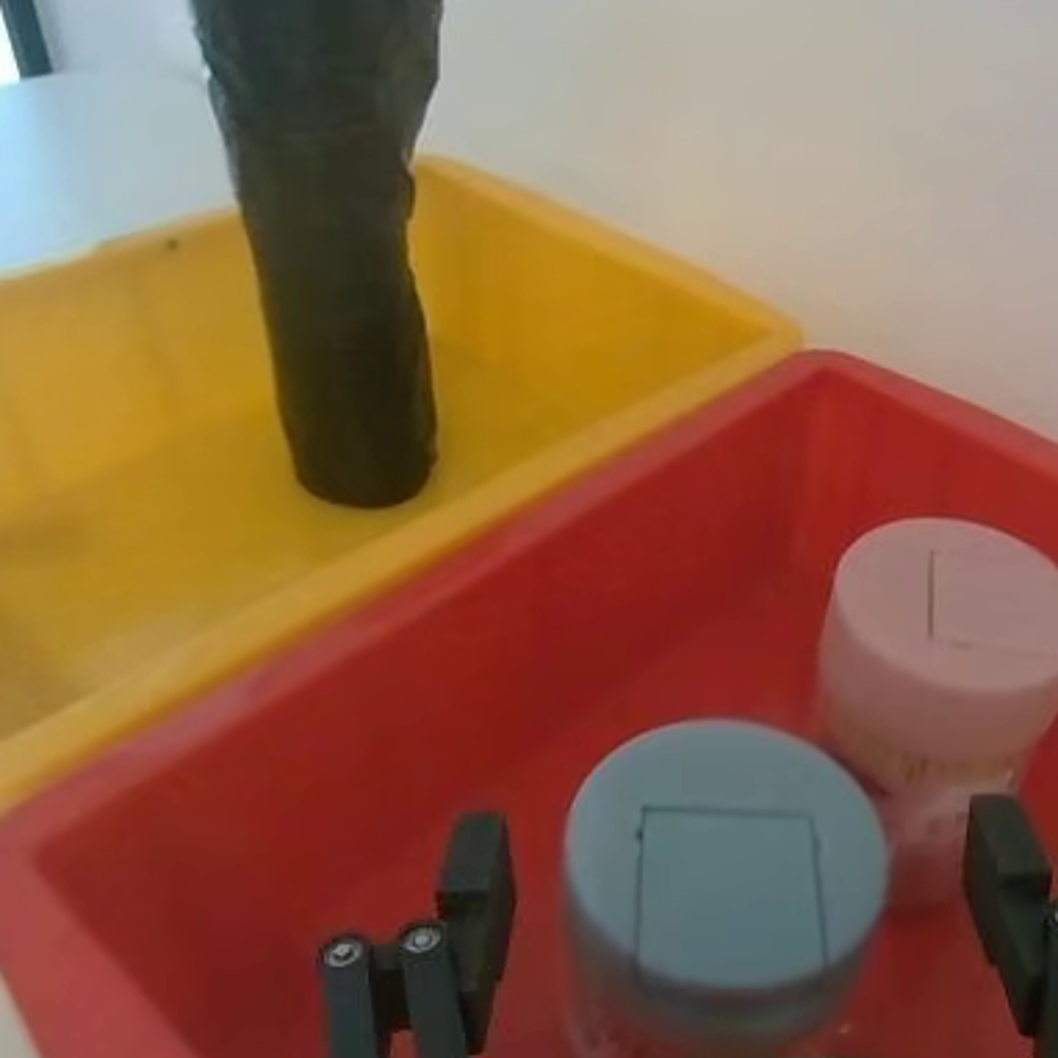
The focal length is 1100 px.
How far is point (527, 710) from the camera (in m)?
0.268
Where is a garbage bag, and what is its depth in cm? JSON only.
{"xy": [336, 200], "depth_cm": 27.8}
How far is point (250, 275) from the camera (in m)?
0.356
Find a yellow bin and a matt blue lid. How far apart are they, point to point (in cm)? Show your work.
Yellow bin: pixel (23, 455), depth: about 32.9 cm
Matt blue lid: pixel (724, 882), depth: about 16.2 cm
Gap in the image plane: about 22.3 cm
Depth gap = 32.9 - 16.2 = 16.7 cm
Total distance = sqrt(gap in the image plane^2 + depth gap^2) = sqrt(22.3^2 + 16.7^2) = 27.9 cm
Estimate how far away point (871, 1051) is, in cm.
22.9
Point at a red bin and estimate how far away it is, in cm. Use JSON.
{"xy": [217, 843], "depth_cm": 20.5}
